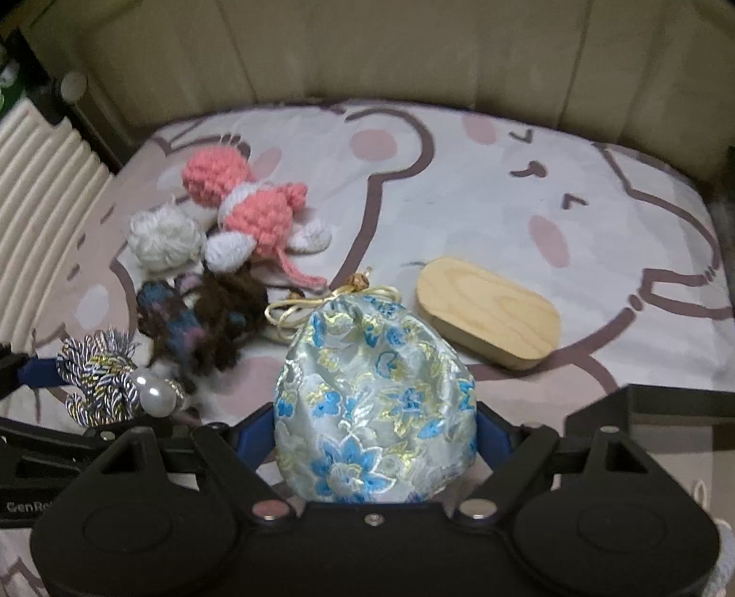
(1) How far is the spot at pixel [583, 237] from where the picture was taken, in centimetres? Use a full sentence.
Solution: The depth of the spot at pixel [583, 237] is 22.7 centimetres.
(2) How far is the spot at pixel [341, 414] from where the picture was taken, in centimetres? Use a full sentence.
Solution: The depth of the spot at pixel [341, 414] is 10.2 centimetres.
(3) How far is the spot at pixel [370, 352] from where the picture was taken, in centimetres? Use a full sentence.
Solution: The depth of the spot at pixel [370, 352] is 11.4 centimetres.
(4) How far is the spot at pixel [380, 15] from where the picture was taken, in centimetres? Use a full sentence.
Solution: The depth of the spot at pixel [380, 15] is 22.9 centimetres.
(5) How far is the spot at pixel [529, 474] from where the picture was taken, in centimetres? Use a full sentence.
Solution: The depth of the spot at pixel [529, 474] is 6.2 centimetres.
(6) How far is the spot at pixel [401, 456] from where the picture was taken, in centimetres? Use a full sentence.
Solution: The depth of the spot at pixel [401, 456] is 9.5 centimetres.
